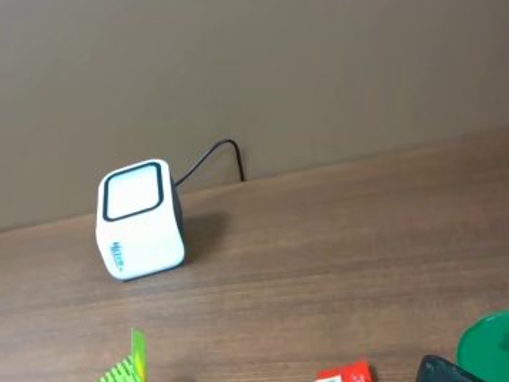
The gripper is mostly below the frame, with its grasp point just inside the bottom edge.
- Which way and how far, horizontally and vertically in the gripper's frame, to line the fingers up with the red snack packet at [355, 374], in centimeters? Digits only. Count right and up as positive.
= [10.5, -15.0]
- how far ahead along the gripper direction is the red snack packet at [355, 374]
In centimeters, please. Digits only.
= 15.5
